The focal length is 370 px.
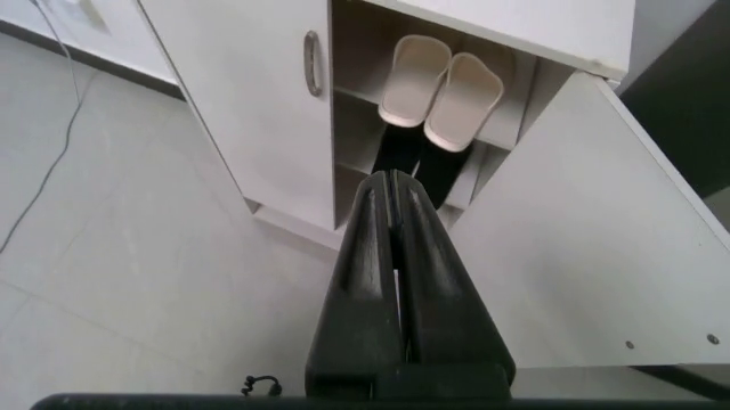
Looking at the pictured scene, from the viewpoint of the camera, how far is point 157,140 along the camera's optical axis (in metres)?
1.204

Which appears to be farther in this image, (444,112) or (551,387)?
(551,387)

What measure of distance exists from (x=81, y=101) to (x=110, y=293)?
0.680 metres

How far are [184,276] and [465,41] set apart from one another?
3.058 ft

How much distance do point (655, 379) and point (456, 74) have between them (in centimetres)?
107.4

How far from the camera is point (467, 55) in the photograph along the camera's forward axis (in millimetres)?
549

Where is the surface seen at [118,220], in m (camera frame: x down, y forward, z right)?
(0.053, 1.106, -0.725)

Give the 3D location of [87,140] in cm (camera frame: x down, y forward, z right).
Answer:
(-20.4, 121.5, -89.9)

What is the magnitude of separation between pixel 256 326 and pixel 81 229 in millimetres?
610

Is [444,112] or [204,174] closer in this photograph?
[444,112]

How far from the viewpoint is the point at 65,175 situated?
3.831ft

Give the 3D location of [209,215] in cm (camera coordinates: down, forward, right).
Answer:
(3.9, 110.7, -45.1)

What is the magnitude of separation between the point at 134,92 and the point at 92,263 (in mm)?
580

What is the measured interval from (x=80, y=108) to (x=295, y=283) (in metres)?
0.969

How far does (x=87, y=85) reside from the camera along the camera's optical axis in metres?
1.266

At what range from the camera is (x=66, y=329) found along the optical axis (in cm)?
100.5

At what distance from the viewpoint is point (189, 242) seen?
1078 mm

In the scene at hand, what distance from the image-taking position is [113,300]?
1.031 m

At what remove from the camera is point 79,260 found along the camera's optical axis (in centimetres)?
106.7

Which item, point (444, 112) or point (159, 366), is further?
point (159, 366)

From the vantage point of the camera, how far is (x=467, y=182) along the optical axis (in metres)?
0.759
